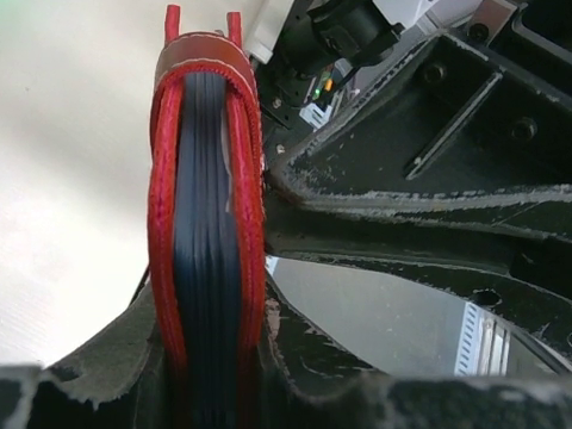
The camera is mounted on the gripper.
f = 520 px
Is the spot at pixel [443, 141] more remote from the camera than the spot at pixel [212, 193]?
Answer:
Yes.
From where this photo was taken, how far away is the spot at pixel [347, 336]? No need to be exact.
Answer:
0.62 metres.
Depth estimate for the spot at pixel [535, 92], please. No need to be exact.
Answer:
0.15 metres.
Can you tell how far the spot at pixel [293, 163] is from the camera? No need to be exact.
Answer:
0.12 metres.
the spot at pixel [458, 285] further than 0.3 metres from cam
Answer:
No.
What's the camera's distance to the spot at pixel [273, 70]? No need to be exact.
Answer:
0.61 metres.
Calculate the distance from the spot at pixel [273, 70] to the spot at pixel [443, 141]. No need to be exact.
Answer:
0.49 metres.
